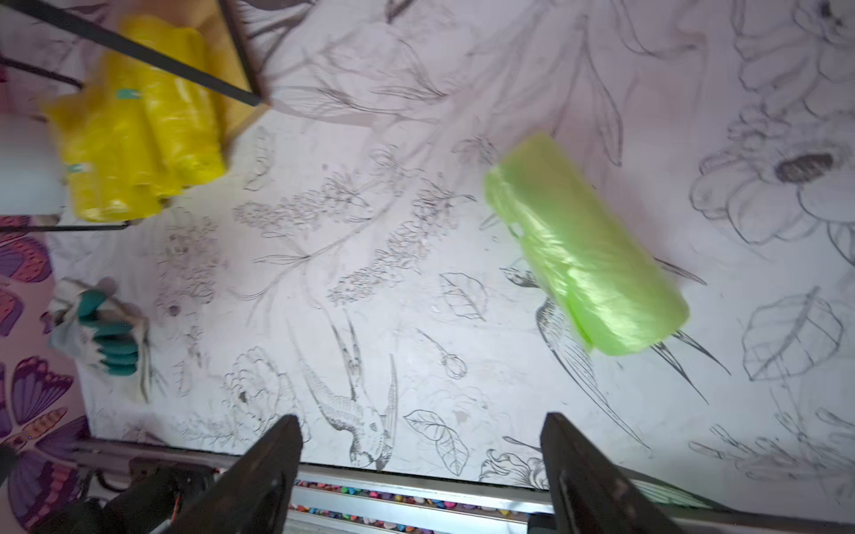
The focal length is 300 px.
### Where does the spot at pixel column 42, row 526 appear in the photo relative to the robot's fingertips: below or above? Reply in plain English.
The spot at pixel column 42, row 526 appears below the robot's fingertips in the photo.

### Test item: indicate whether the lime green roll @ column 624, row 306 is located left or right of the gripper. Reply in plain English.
Hmm, right.

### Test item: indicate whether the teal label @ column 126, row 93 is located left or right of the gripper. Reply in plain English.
Hmm, left.

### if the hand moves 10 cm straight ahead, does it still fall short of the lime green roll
no

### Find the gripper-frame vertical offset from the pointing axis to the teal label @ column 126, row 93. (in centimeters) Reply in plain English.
9.5 cm up.

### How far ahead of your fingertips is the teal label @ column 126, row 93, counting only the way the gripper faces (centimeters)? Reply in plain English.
29.0 cm in the pointing direction.

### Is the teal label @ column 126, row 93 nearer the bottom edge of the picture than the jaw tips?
No.

